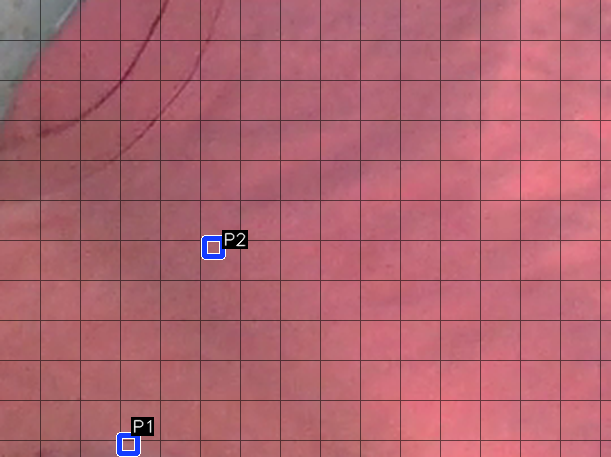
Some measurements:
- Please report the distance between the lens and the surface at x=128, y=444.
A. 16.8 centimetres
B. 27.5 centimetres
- B
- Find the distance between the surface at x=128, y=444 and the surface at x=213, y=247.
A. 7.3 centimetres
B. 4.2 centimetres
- A
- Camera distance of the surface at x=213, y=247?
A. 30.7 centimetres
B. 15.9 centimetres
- A
